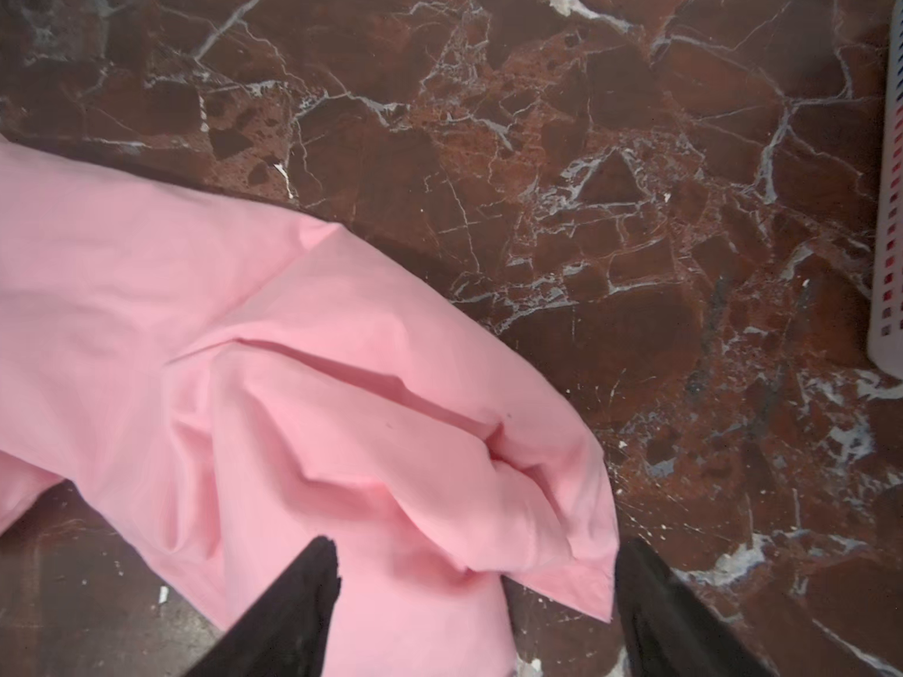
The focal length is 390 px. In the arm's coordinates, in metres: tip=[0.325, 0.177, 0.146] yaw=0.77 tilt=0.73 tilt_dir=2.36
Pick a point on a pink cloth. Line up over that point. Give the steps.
Pink cloth: at (255, 452)
Where the gripper would land: (470, 505)
Error right in the image ≈ -0.093 m
Error up in the image ≈ 0.020 m
Image right, in the arm's axes = (cos(yaw), sin(yaw)) = (cos(0.77), sin(0.77)) = (0.718, 0.696)
Image up, in the arm's axes = (-sin(yaw), cos(yaw)) = (-0.696, 0.718)
Move = error right × image right + error up × image up = -0.093 × (0.718, 0.696) + 0.020 × (-0.696, 0.718) = (-0.081, -0.050) m
Goal = tip + move = (0.325, 0.177) + (-0.081, -0.050) = (0.244, 0.127) m
Distance to move = √((-0.081)² + (-0.050)²) = 0.095 m
Lined up to begin with (within 0.02 m)? 0.095 ≥ 0.02, so no
